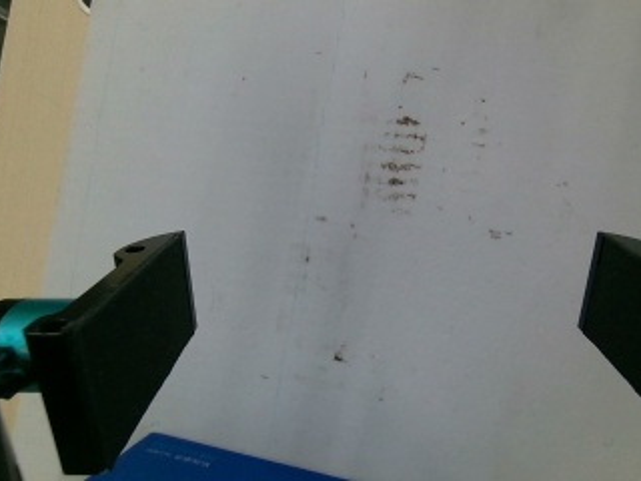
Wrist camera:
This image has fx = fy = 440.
[request] Is the gap between the camera and the stained sheet located at [485, 91] smaller than 20 in? Reply YES or NO.
[reply] YES.
[request] what depth is the spot at [187, 97] at
(Unit: inches) Roughly is fine. Digits only.
[reply] 14
[request] Where along the depth axis is the blue box located at [215, 461], counting from the camera in inches? Roughly is fine. Digits only.
[reply] 12
[request] Checking: how far is the spot at [161, 427] from the stained sheet located at [485, 91] in inches? Roughly is fine. Digits only.
[reply] 14
[request] is the camera less than 32 in away from the spot at [237, 405]
Reply YES or NO.
[reply] YES.
